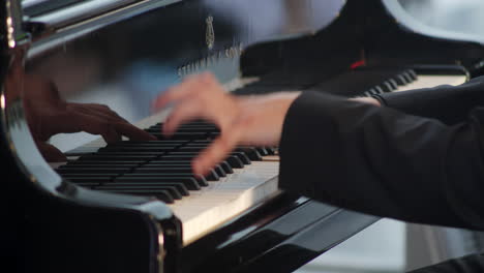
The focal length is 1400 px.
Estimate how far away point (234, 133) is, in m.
2.134
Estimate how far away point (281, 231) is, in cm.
238.2
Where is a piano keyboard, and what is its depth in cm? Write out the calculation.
Location: (223, 179)
Endpoints: (62, 176), (462, 77)
Span in the image = sqrt((462 - 62)^2 + (176 - 77)^2) = 412 px
Actual span: about 68.0 cm
Distance from the camera = focal length * actual span / span in the image = 1400 * 68.0 / 412 = 231.1 cm
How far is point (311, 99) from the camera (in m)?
2.152
